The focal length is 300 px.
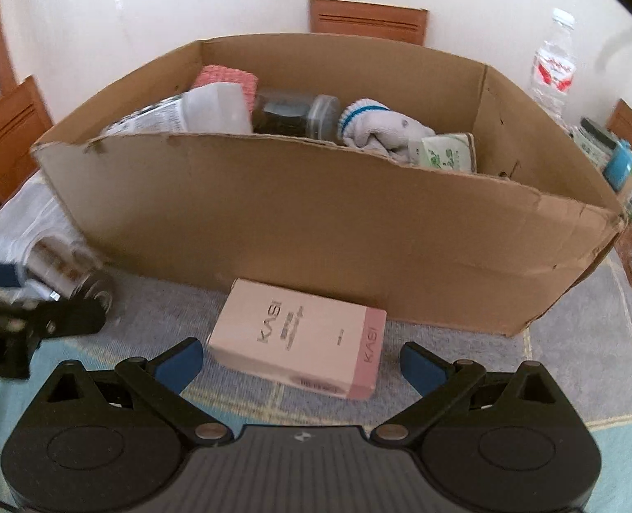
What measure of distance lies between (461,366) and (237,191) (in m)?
0.096

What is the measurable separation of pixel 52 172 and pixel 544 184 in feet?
0.919

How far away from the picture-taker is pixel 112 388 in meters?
0.069

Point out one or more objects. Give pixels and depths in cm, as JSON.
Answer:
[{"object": "white glove", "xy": [379, 132], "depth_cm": 22.8}, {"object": "cardboard box", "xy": [313, 220], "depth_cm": 10.8}, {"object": "pink KASI carton", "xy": [300, 339], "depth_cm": 13.2}]

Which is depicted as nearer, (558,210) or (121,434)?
(121,434)

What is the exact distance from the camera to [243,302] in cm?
14.0

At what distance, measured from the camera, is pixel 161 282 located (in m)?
0.176

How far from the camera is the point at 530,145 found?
16.1 centimetres

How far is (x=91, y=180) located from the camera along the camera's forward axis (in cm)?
11.0

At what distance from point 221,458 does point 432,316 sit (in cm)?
13.2

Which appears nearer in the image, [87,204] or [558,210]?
[558,210]

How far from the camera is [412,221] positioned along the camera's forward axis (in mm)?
100

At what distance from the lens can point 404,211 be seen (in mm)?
98

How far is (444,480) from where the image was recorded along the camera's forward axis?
0.127 ft

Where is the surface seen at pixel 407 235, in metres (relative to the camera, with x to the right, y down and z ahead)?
(0.033, -0.008, 0.106)

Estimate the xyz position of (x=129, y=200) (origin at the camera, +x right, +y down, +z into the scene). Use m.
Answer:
(-0.082, -0.026, 0.116)

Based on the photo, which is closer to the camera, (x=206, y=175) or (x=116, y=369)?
(x=116, y=369)

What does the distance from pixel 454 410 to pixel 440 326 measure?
3.98 inches
